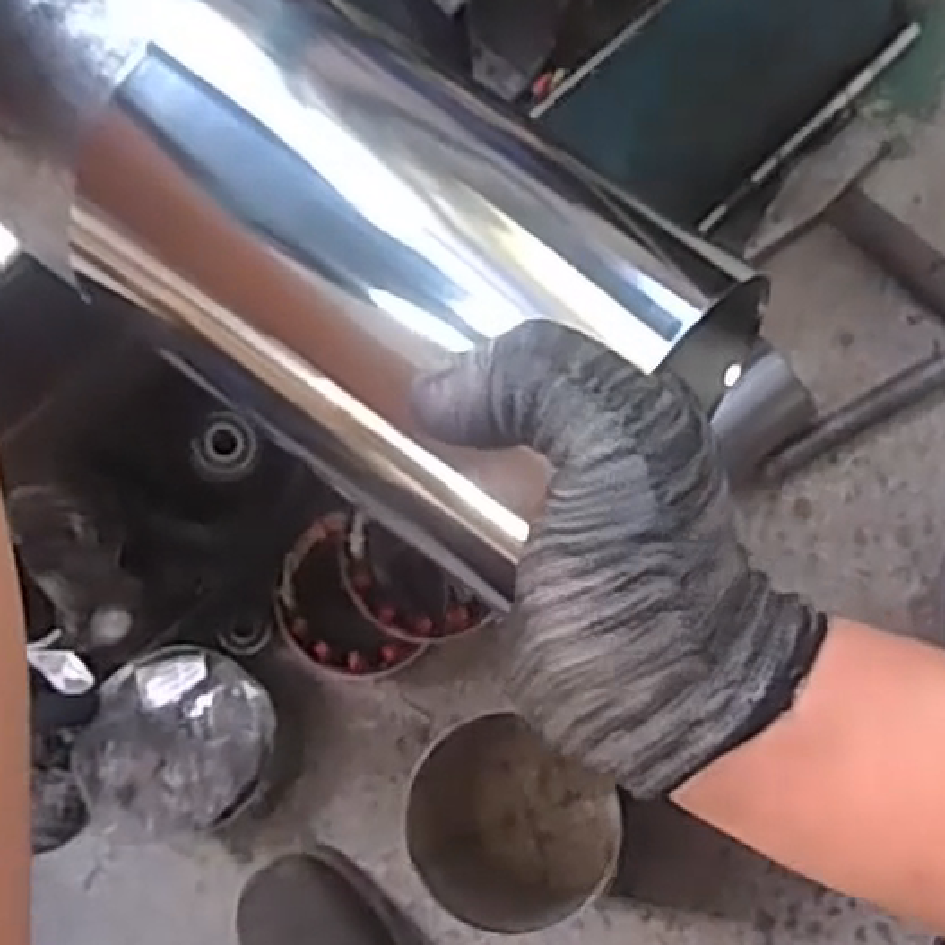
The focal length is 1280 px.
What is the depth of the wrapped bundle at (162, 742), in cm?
86.4
